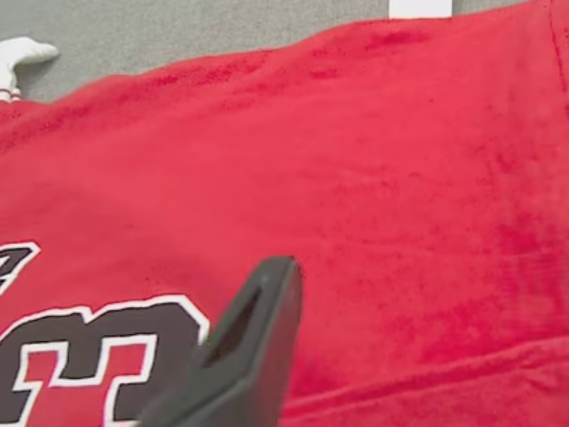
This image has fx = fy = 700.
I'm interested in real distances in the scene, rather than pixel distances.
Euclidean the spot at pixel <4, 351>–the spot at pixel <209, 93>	13 centimetres
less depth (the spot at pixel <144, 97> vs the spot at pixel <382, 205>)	The spot at pixel <382, 205>
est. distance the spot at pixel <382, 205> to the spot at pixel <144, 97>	13 centimetres
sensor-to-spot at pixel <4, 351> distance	25 centimetres
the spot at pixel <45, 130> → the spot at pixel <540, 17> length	21 centimetres
